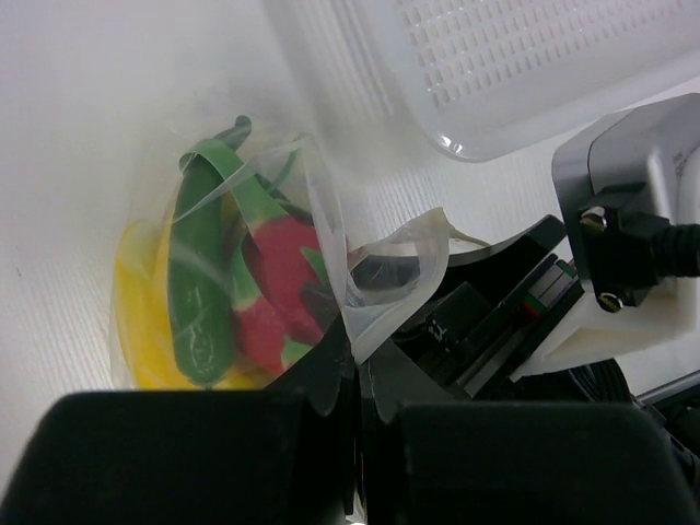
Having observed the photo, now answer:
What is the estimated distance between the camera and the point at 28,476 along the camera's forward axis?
3.1 cm

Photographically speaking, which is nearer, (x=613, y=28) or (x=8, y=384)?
(x=8, y=384)

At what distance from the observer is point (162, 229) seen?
0.967ft

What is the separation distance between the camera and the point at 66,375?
307 mm

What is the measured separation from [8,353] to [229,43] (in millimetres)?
270

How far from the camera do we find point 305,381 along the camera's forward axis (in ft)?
0.280

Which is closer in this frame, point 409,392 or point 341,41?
point 409,392

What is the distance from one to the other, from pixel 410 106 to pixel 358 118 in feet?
0.333

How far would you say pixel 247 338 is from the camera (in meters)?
0.247

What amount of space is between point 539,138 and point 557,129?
0.012 metres

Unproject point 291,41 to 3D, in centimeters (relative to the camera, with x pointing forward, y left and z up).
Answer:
(31.0, 4.7, 16.3)

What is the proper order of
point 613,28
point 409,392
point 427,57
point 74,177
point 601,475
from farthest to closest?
point 613,28 > point 427,57 > point 74,177 > point 409,392 > point 601,475

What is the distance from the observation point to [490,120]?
34.3cm

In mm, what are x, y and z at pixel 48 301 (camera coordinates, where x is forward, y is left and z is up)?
(300, 218, -27)

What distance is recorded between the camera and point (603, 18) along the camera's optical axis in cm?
35.1

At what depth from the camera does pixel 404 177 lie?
336mm

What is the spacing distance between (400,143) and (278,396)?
1.043ft

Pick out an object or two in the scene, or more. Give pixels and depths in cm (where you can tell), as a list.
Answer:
- yellow banana [136, 317]: 28.5 cm
- red fruit [280, 263]
